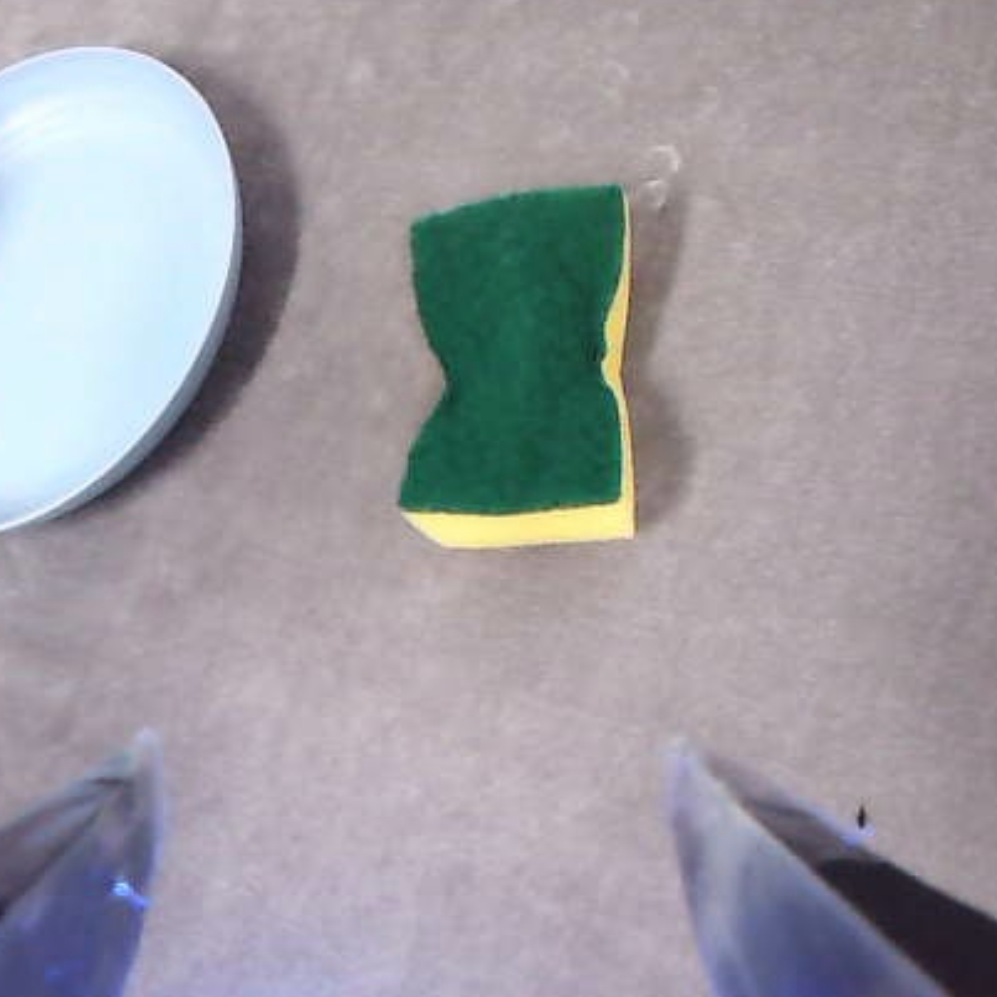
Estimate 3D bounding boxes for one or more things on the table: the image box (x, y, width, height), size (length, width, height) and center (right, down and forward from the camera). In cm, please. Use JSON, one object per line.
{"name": "green and yellow sponge", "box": [398, 186, 238, 361], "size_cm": [10.0, 6.6, 3.7], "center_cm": [0.9, -3.5, 33.9]}

